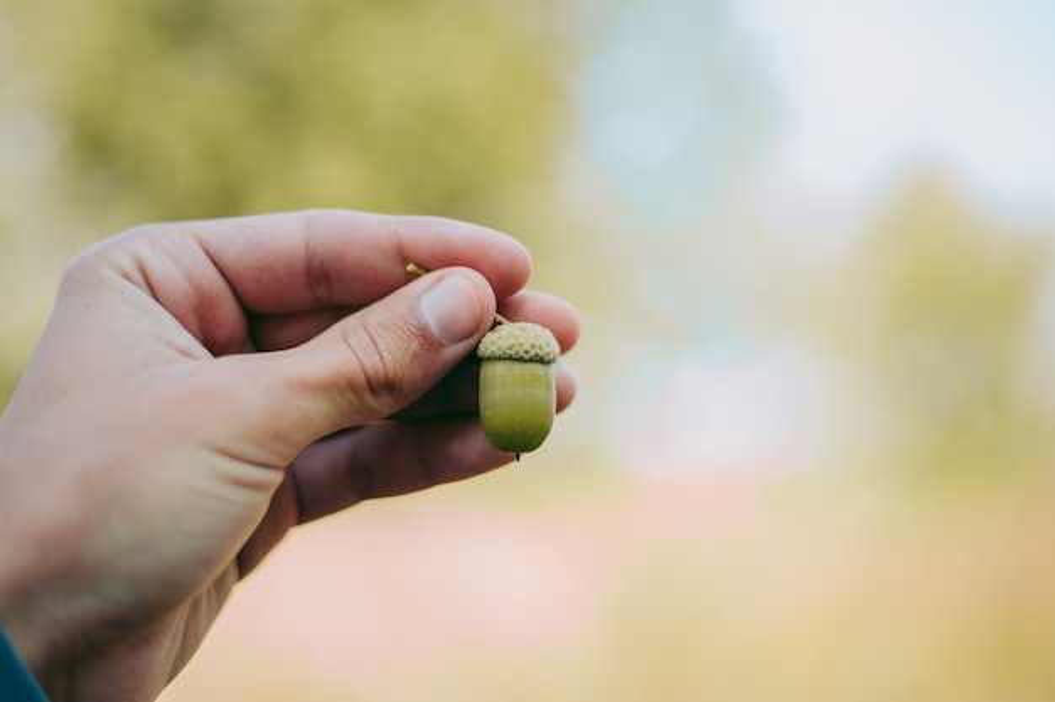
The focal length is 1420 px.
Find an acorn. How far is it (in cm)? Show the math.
Position in the image: (518, 386)
Endpoints: (516, 457), (519, 322)
Apparent span = sqrt((519 - 516)**2 + (457 - 322)**2) = 135 px
Real span ~ 2.6 cm
Distance = focal length * real span / apparent span = 1420 * 2.6 / 135 = 27.3 cm
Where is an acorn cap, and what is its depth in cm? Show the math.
Position in the image: (519, 344)
Endpoints: (481, 342), (560, 347)
Apparent span = sqrt((560 - 481)**2 + (347 - 342)**2) = 79 px
Real span ~ 1.6 cm
Distance = focal length * real span / apparent span = 1420 * 1.6 / 79 = 28.8 cm
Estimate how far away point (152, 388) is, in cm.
25.3
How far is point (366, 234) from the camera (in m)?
0.305
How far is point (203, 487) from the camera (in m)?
0.250
